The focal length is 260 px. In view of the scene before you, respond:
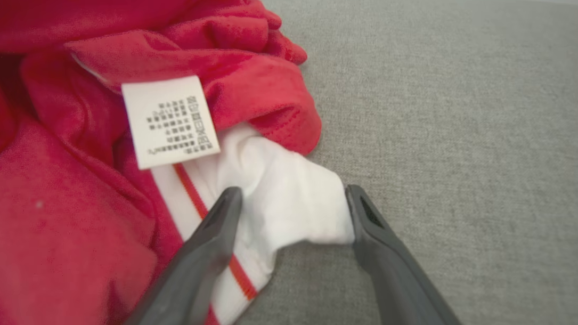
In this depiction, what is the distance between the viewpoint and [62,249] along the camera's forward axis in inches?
2.59

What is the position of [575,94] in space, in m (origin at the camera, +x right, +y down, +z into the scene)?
(0.158, -0.038, 0.134)

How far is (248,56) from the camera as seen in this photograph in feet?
0.38

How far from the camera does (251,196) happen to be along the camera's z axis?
10.1 cm

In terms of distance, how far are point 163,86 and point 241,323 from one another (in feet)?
0.29

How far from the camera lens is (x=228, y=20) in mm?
113

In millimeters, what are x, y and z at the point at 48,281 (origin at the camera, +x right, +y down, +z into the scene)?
(-59, 29, 61)

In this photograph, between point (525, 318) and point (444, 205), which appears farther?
point (444, 205)

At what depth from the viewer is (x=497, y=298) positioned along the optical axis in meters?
0.08

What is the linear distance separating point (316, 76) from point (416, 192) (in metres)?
0.09

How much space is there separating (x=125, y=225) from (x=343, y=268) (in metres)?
0.07

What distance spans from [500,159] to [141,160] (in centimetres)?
14.5

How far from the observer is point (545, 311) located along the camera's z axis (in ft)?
0.24

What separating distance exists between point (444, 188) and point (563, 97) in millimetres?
101

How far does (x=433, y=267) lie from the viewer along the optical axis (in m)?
0.09

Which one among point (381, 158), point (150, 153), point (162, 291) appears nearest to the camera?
point (162, 291)

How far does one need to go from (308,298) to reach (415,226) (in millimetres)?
49

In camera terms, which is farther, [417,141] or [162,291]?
[417,141]

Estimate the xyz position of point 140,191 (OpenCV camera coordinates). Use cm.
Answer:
(-5.4, 1.1, 9.7)

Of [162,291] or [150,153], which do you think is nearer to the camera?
[162,291]

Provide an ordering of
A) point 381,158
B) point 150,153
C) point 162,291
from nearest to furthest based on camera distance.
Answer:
1. point 162,291
2. point 150,153
3. point 381,158

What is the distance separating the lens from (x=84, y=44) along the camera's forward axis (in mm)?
88

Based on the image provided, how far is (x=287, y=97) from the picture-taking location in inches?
4.18
